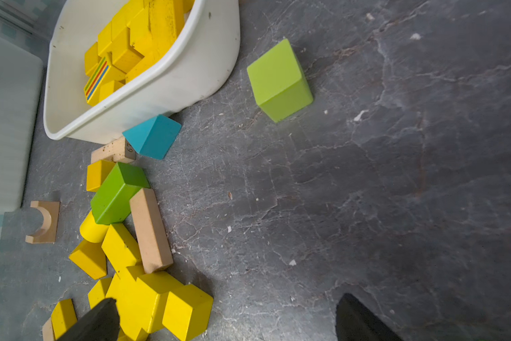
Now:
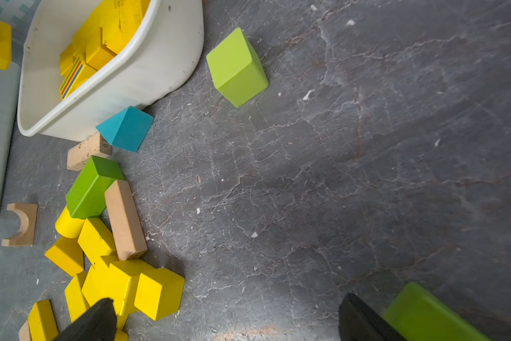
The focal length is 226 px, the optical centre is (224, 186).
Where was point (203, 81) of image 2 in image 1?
[238, 90]
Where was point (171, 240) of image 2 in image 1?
[199, 256]
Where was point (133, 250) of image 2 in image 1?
[159, 263]
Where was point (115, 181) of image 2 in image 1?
[141, 189]
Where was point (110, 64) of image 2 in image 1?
[144, 73]
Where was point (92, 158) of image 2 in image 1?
[118, 164]
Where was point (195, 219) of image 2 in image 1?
[226, 238]
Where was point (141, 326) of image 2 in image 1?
[165, 340]
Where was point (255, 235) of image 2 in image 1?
[293, 263]
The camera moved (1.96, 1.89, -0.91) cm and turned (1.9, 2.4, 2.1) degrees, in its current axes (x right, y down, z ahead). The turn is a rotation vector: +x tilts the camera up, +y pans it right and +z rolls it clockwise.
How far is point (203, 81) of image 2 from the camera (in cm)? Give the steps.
Match in image 1: (238, 90)
Lens distortion: small, but non-square pixels can throw off triangulation
Estimated depth ≈ 20.4 cm
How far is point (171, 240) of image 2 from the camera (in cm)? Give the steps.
Match in image 1: (199, 256)
Lens distortion: small
With the camera's turn undone = (199, 256) rotated by (-1.9, -2.4, -2.1) degrees = (192, 266)
Disparity in y = 266 - 240 = 26 px
Pixels from centre = 266 - 186 = 80 px
Depth = (focal length · move down - pixels from centre · move ahead) / disparity = (226 · 1.89 - 80 · (-0.91)) / 26 = (427.14 - (-72.8)) / 26 = 499.94 / 26 = 19.2 cm
